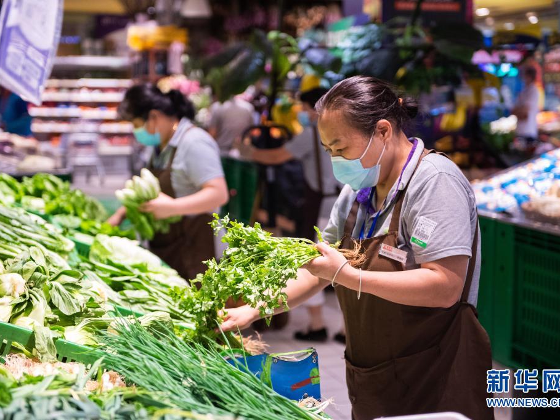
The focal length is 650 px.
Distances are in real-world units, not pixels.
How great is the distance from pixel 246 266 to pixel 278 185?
14.8ft

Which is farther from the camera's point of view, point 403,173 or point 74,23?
point 74,23

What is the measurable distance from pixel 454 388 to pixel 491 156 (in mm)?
5096

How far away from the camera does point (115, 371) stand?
1.76 metres

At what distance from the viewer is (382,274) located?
6.53 feet

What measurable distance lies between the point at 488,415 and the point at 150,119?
270cm

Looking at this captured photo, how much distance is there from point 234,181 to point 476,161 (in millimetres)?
2625

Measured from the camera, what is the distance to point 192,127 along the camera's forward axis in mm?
4112

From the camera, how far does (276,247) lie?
1999mm

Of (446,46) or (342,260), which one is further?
(446,46)

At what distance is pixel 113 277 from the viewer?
9.42 feet

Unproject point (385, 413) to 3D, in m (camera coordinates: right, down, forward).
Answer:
(0.36, 0.70, 2.25)

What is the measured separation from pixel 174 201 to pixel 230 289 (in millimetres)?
1911

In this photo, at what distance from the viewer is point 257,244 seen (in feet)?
6.59

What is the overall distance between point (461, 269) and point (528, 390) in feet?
7.25

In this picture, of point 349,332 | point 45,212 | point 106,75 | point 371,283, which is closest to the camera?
point 371,283

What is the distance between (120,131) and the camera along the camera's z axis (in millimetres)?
17099

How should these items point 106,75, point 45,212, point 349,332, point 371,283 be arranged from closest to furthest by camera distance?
point 371,283 → point 349,332 → point 45,212 → point 106,75

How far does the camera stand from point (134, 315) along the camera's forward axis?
2.13m

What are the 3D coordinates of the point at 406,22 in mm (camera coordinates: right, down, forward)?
(1221, -1815, 6347)

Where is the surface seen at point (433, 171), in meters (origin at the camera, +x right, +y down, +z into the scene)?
(0.49, -0.12, 2.08)

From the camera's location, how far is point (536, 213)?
404cm

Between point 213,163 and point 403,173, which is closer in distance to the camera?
point 403,173
